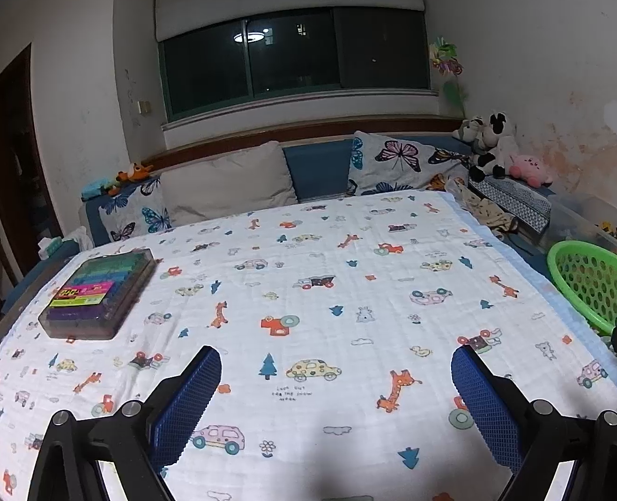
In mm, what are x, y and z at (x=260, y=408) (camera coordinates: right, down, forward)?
(-45, 140, 227)

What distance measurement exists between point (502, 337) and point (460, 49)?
6.331ft

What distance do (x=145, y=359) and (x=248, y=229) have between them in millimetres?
350

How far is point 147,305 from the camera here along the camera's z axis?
399 millimetres

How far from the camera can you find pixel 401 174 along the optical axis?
4.010 feet

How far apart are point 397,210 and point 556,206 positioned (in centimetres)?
63.9

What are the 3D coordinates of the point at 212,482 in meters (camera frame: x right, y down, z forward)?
(-0.081, 0.179, 0.162)

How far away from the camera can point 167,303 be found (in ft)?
1.301

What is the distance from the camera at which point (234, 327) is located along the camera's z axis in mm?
329

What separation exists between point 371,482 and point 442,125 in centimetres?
186.3

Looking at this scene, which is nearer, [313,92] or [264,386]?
[264,386]

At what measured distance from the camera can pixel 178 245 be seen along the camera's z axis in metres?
0.576

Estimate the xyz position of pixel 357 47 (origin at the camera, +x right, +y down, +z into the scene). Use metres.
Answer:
(0.326, -1.548, 1.764)

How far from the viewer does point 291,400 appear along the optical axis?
0.232 metres

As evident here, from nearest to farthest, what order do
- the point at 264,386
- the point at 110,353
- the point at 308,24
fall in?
the point at 264,386
the point at 110,353
the point at 308,24

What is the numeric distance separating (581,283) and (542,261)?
1.806ft

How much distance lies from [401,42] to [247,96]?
126.6cm

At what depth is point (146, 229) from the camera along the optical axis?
1.251m

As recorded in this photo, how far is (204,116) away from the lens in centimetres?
183.9

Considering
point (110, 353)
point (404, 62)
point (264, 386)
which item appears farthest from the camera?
point (404, 62)

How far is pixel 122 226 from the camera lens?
125.8 cm

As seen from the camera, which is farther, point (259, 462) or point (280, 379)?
point (280, 379)

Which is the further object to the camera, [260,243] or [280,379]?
[260,243]
